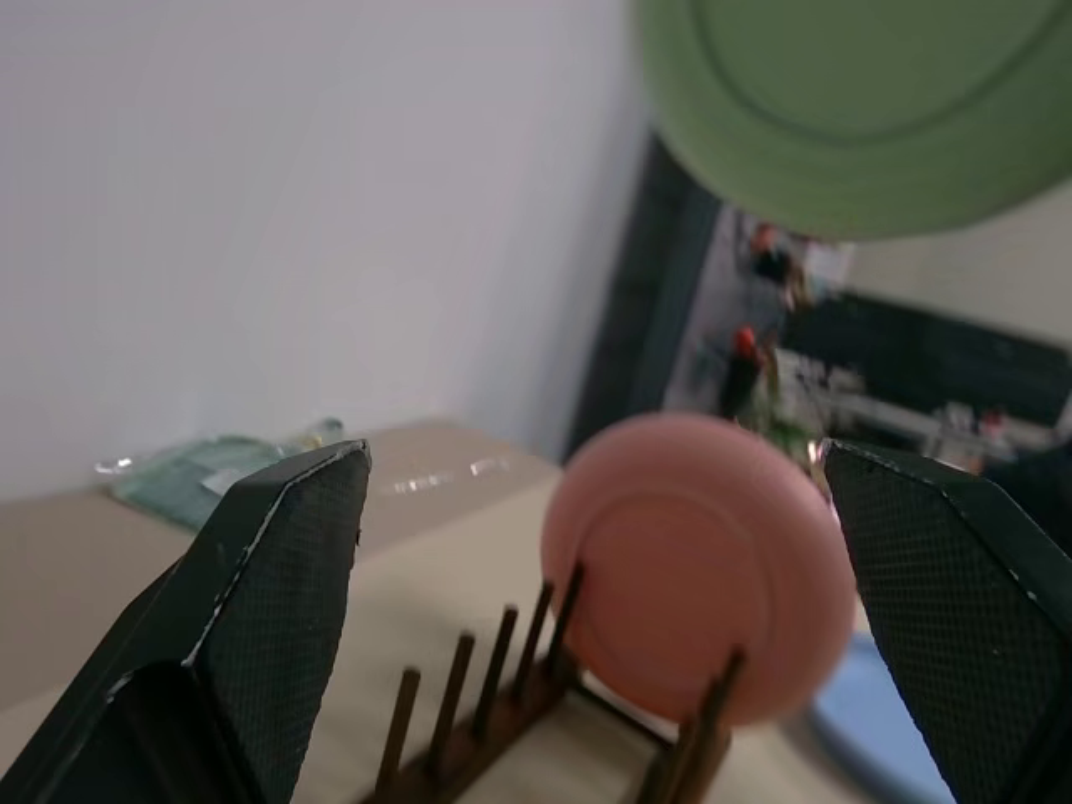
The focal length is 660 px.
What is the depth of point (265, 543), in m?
0.068
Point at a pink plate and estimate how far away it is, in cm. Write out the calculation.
Pixel: (706, 540)
Opposite edges: (553, 499), (844, 645)
Apparent span = √((844 − 553)² + (645 − 499)²) = 326 px
Physical span ≈ 17.9 cm
Distance = focal length × physical span / apparent span = 660 × 17.9 / 326 = 36.2 cm
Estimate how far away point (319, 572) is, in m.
0.081
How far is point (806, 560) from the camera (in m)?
0.334
